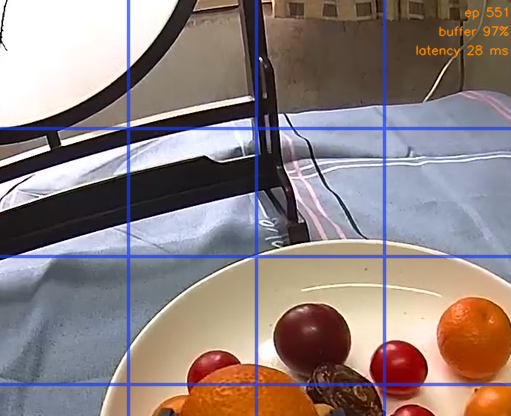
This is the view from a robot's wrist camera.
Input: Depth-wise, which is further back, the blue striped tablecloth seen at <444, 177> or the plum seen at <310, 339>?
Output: the blue striped tablecloth
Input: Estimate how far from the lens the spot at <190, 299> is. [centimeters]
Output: 27.1 centimeters
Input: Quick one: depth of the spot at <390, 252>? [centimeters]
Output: 29.4 centimeters
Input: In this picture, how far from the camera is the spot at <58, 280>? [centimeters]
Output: 34.9 centimeters
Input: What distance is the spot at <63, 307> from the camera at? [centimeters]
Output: 32.4 centimeters
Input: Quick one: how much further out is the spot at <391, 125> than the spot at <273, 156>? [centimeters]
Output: 19.4 centimeters
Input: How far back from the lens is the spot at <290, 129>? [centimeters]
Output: 57.3 centimeters
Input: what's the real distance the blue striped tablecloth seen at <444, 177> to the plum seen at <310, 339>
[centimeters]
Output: 30.0 centimeters
